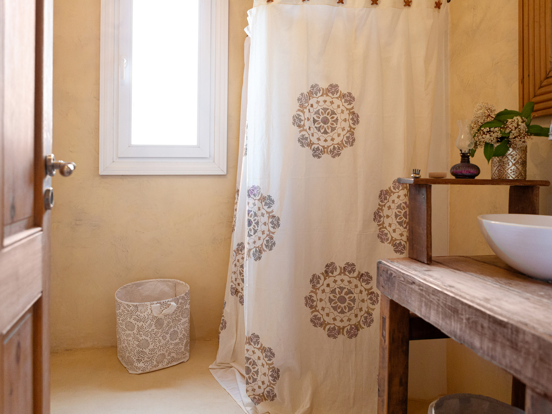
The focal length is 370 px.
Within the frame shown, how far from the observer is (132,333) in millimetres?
1691

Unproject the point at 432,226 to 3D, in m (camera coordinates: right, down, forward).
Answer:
(0.65, 0.08, 1.52)

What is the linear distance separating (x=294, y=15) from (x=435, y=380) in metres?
1.58

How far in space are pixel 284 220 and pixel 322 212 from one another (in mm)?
149

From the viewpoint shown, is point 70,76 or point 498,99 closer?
point 498,99

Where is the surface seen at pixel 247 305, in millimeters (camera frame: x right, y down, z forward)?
(-114, 393, 1475)

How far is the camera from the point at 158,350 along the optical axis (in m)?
1.73

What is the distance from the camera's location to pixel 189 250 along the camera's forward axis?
1978 mm

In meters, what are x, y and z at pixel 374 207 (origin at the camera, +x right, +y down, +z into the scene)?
(0.38, 0.00, 1.44)

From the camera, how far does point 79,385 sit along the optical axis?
1.64m

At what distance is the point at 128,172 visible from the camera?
190 centimetres

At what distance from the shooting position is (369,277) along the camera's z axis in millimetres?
1448

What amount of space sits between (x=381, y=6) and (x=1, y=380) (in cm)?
158

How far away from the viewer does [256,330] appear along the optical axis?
1.45 meters

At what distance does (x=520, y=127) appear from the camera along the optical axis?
3.24 ft

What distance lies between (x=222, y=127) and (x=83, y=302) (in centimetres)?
115

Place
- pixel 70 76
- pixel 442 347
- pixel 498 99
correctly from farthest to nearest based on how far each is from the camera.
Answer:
1. pixel 70 76
2. pixel 442 347
3. pixel 498 99

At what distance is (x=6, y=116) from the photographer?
2.02 feet

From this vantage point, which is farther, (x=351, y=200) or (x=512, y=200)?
(x=351, y=200)

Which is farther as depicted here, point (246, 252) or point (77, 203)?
point (77, 203)

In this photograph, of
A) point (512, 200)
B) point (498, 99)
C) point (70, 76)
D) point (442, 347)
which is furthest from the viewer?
point (70, 76)

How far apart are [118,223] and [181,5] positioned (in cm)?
117

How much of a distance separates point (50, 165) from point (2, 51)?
0.26 metres
